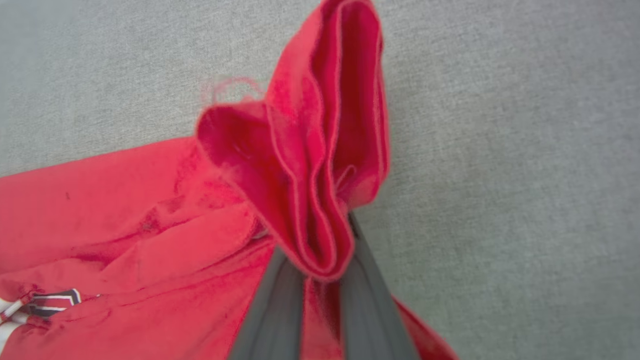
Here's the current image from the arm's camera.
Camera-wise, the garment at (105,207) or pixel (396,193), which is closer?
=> Closer: pixel (396,193)
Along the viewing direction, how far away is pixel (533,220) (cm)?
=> It's roughly 12.7 centimetres from the lens.
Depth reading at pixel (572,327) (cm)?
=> Roughly 11.8 centimetres from the viewpoint.
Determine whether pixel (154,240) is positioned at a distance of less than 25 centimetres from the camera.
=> yes
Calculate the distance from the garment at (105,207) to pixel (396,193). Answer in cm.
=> roughly 17.9 centimetres
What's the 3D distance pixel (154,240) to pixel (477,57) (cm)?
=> Straight line: 20.6 centimetres.
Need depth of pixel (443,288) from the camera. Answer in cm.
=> It's 13.2 centimetres away.
